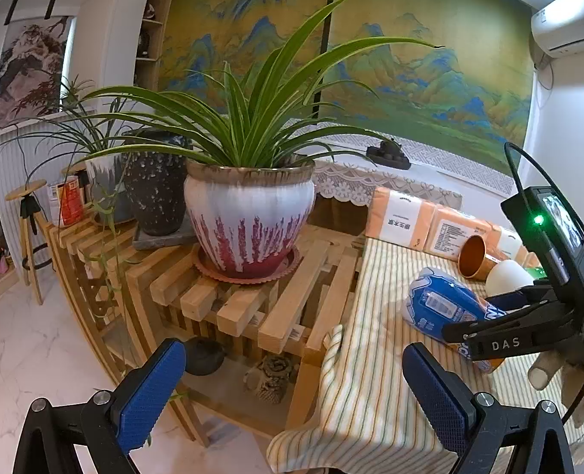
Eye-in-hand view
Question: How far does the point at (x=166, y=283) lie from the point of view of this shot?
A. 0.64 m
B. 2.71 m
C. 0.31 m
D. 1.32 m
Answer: C

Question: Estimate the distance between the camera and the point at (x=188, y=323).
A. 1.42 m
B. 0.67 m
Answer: B

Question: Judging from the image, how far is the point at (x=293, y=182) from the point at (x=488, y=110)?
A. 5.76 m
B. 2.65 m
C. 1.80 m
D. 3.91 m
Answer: C

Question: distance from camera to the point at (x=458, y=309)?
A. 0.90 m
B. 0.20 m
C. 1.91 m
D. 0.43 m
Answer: B

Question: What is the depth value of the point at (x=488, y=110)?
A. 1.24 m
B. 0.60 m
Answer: A

